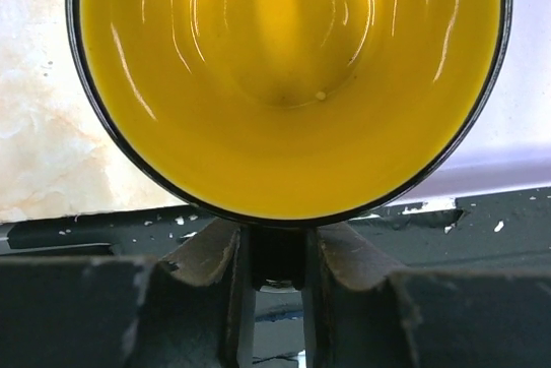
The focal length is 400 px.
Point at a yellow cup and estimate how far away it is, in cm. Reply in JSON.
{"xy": [286, 54], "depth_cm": 13.8}
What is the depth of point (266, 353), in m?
0.209
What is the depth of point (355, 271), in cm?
6.9
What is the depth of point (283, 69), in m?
0.139
